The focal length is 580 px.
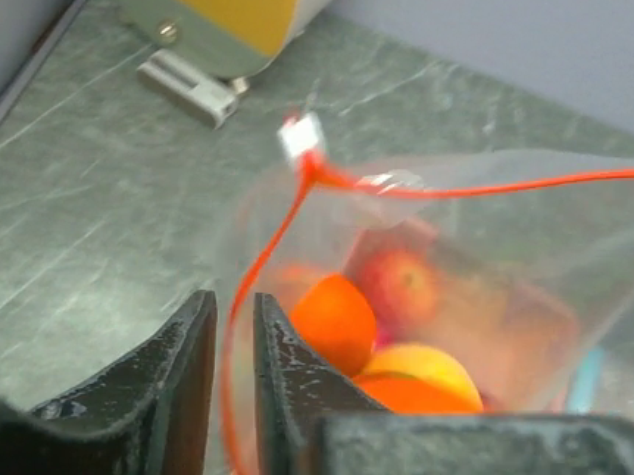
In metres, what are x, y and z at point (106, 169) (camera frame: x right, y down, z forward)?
(-0.204, -0.066, 0.542)

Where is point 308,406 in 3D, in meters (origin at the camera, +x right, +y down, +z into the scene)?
(-0.001, 0.023, 0.080)

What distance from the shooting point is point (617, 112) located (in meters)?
0.79

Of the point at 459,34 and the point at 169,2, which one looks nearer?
the point at 169,2

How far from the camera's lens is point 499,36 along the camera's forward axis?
28.58 inches

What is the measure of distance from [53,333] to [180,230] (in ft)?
0.48

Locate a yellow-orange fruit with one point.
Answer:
[424, 368]

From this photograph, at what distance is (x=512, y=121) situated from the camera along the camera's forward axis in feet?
2.46

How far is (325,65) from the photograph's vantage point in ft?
2.29

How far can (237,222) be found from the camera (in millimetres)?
559

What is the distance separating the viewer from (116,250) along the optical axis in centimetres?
50.8

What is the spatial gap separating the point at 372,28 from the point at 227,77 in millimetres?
253

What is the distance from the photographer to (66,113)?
0.56 meters

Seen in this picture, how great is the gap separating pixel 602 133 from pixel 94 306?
0.67m

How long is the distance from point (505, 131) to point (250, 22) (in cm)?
36.6

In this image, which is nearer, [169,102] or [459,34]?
[169,102]

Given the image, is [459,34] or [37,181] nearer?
[37,181]

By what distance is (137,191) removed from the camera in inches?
21.31
